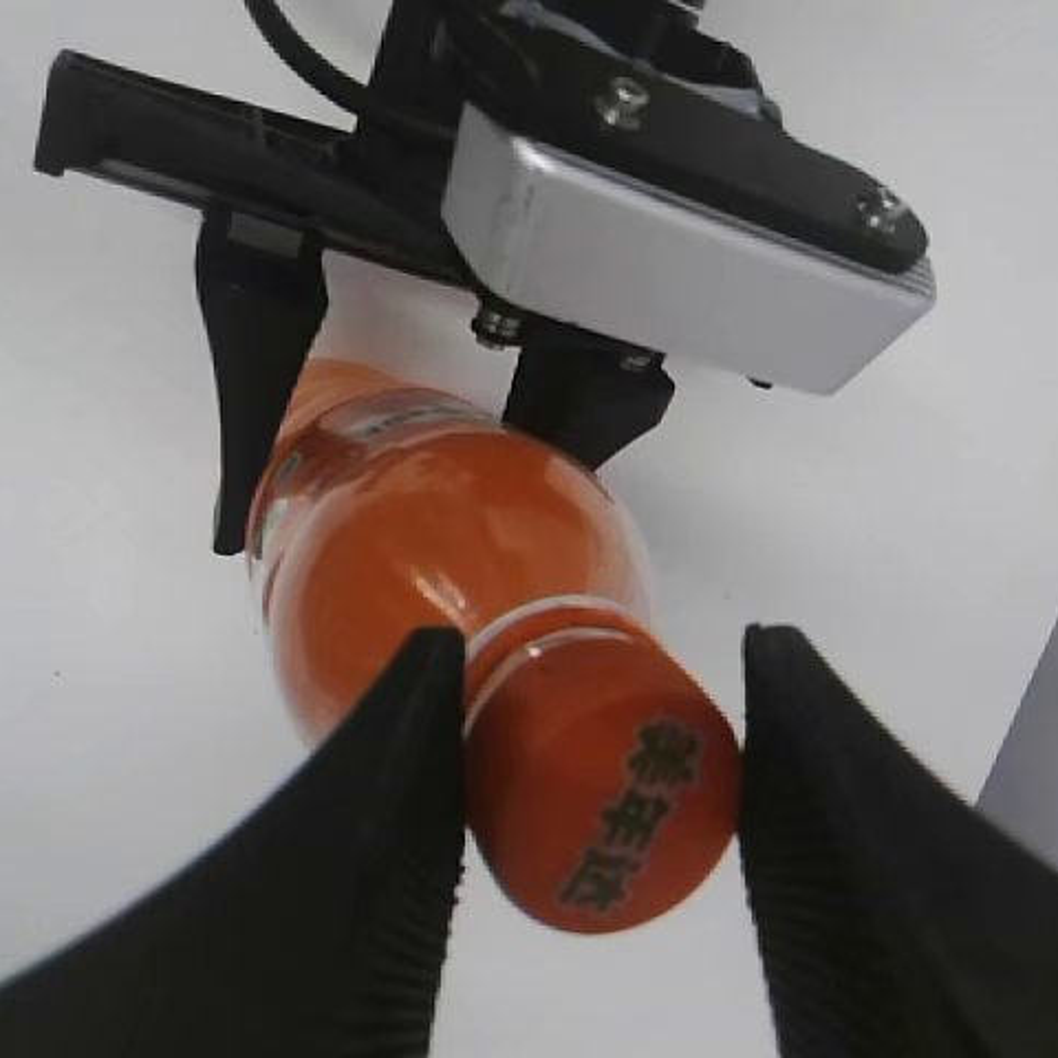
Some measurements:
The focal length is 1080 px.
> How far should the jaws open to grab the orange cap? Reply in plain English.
To grasp the orange cap, the gripper must open about 27 millimetres.
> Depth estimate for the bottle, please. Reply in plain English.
The bottle is at a depth of 146 millimetres.
